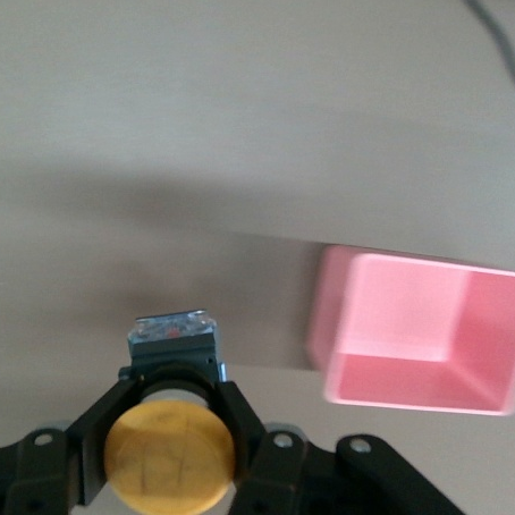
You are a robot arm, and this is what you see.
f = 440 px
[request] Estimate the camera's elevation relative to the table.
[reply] The camera is at 33.9 centimetres.
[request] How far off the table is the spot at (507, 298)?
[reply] It's 4.7 centimetres up.
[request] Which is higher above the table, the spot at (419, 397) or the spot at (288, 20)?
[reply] The spot at (419, 397) is higher.
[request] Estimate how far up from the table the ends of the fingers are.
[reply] I'd estimate 18.9 centimetres.
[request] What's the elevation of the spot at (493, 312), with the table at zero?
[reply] It's 3.7 centimetres up.
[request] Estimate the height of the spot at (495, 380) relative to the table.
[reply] It's 5.4 centimetres up.
